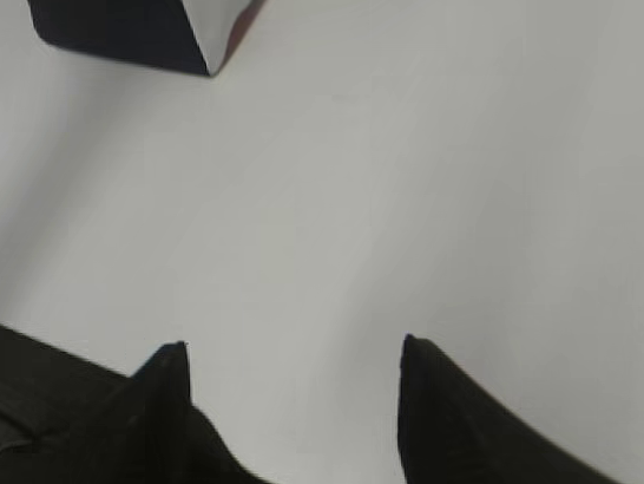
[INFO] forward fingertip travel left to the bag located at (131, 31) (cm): 32.2
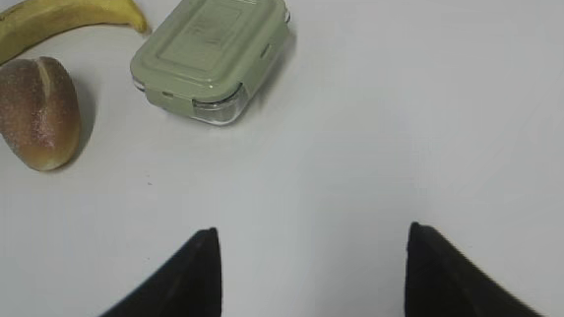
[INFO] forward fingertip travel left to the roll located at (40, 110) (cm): 27.8
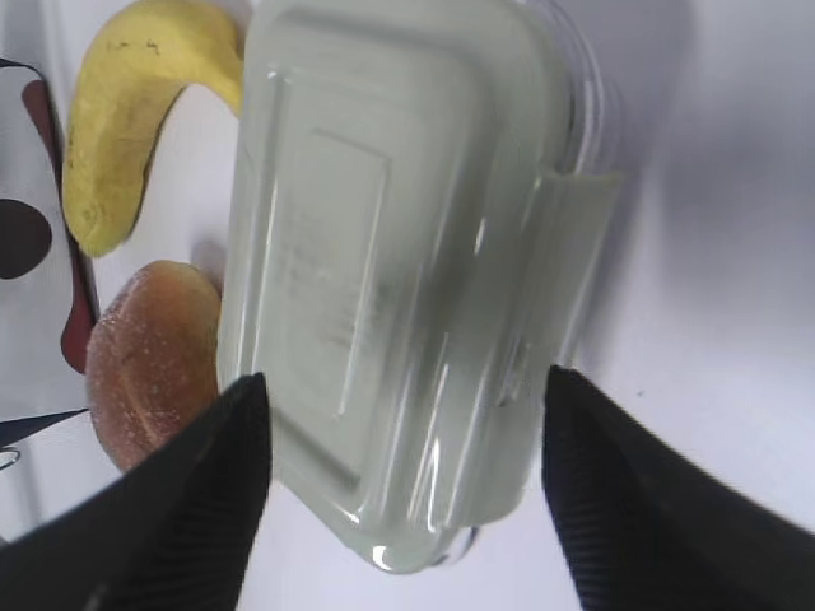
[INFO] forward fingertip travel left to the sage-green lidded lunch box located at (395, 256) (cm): 3.2
